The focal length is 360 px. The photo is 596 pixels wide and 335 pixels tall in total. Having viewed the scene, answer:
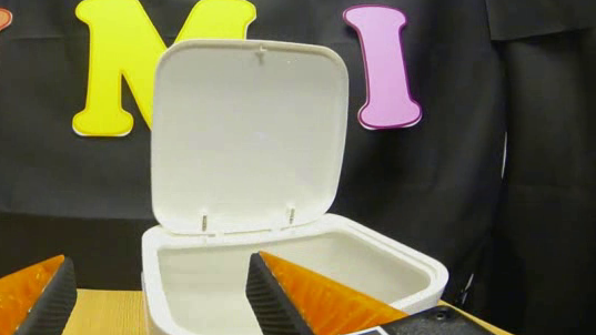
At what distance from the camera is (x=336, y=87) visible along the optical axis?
1.034 feet

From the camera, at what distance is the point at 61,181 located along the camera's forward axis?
1.571ft

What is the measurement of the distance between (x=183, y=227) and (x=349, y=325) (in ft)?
0.72

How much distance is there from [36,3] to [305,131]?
0.54 meters

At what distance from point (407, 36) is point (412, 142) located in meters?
0.26

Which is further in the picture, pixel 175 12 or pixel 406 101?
pixel 406 101

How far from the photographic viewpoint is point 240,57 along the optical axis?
0.27 meters

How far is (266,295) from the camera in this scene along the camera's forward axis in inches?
5.30

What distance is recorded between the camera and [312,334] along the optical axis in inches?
3.93

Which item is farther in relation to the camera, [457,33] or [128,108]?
[457,33]

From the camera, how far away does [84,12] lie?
18.19 inches

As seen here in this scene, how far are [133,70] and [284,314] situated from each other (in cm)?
53.8

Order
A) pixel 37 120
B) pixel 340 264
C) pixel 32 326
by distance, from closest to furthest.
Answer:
pixel 32 326
pixel 340 264
pixel 37 120

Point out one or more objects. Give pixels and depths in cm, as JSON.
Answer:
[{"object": "lid", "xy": [251, 134], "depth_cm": 29.5}]

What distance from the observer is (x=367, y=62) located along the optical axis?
0.68 metres

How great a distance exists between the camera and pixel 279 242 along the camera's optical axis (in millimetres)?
321

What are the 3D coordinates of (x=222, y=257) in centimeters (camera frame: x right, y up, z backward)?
(-6.1, -9.1, -30.0)

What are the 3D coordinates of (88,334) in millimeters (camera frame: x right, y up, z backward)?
(-264, -291, -396)
